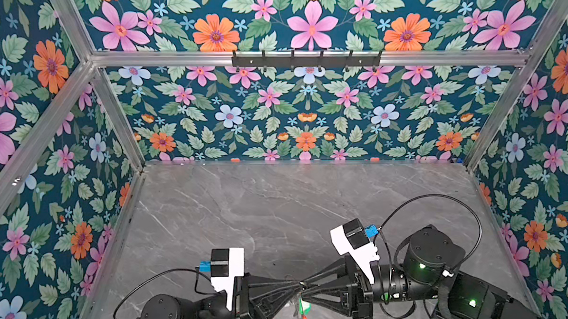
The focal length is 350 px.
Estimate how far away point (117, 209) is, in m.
1.145
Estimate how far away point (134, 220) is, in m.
1.091
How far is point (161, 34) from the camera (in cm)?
91.0
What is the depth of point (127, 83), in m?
1.029
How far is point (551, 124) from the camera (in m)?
0.901
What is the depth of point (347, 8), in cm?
86.4
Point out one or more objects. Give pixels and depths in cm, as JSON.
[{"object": "black hook rail", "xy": [351, 61], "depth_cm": 93.2}]
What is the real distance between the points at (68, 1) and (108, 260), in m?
0.695
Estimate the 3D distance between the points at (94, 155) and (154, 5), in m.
0.453
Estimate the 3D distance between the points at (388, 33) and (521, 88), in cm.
43.6
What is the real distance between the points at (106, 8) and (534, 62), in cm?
112.6
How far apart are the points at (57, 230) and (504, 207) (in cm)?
127.5
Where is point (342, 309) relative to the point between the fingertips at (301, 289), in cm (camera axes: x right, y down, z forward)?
6.1, 2.5, -1.9
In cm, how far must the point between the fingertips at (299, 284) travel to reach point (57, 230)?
67.5
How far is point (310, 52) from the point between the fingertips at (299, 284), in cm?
67.9
